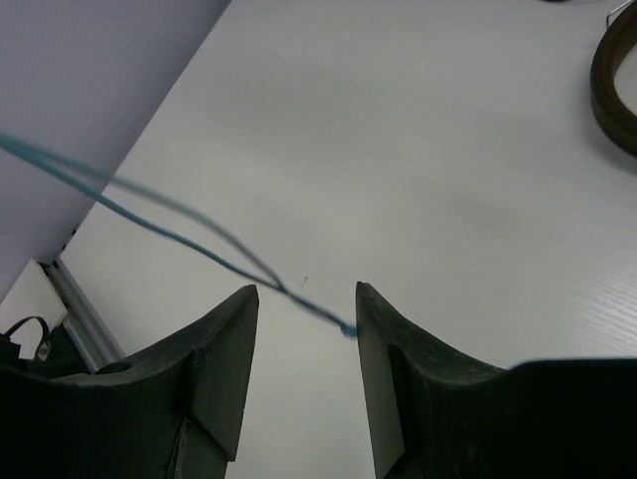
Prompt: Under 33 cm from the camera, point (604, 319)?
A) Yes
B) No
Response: A

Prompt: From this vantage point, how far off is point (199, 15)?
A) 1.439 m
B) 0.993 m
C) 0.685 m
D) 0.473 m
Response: C

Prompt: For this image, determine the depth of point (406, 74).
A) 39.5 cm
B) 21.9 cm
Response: A

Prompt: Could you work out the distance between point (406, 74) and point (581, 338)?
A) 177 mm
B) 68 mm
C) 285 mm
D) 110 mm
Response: C

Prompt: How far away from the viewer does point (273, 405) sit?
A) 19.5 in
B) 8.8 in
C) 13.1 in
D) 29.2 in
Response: C

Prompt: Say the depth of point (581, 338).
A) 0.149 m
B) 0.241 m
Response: B

